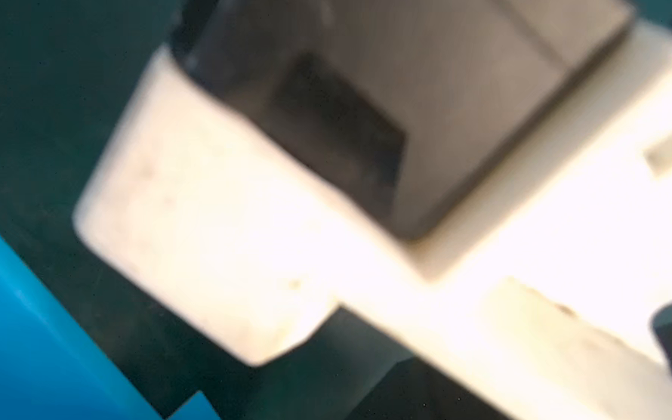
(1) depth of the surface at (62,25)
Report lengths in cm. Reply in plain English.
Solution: 10.4 centimeters or so.
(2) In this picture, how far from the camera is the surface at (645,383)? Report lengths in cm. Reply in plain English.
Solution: I'd estimate 7.2 centimeters.
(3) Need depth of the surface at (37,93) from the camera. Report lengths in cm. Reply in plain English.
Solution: The surface at (37,93) sits about 10.0 centimeters away.
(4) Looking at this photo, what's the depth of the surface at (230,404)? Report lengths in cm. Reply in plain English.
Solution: Somewhere near 12.9 centimeters.
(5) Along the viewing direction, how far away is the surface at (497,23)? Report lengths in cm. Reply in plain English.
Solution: It's 5.1 centimeters away.
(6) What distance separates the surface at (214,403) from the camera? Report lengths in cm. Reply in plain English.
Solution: The surface at (214,403) sits about 12.6 centimeters away.
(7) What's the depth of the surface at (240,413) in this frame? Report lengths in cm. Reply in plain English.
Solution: Somewhere near 13.1 centimeters.
